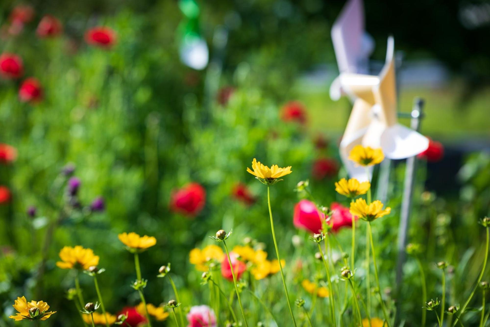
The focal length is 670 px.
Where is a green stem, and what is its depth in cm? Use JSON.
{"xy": [277, 254], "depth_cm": 75.6}
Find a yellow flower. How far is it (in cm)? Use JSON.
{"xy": [29, 306], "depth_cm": 75.5}
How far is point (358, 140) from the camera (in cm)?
107.9
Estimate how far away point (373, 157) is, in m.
0.850
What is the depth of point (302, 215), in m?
0.975
